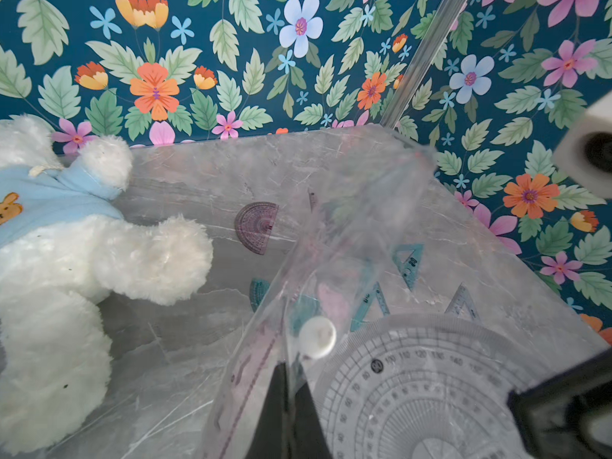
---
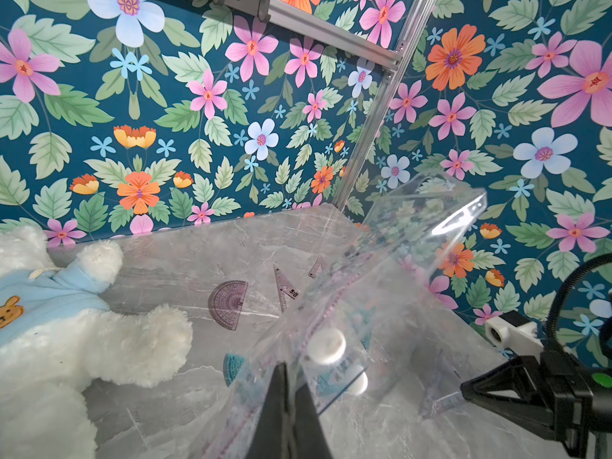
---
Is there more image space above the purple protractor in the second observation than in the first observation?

yes

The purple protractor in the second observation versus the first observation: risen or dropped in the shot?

dropped

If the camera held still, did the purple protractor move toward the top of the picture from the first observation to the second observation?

no

